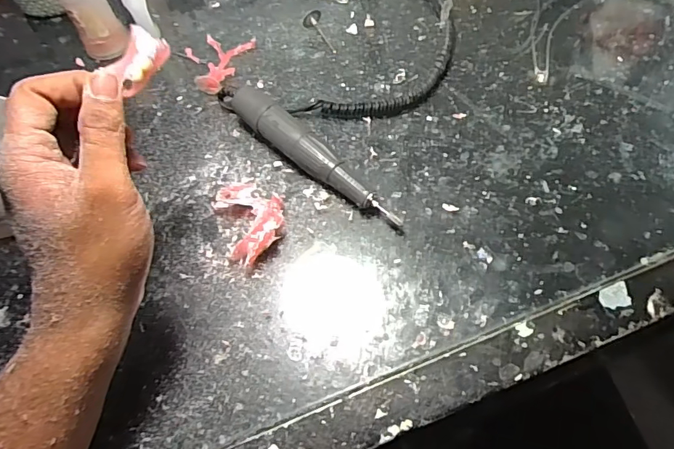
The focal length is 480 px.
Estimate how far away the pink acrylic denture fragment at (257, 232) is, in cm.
35.1
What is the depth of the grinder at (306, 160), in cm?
36.7
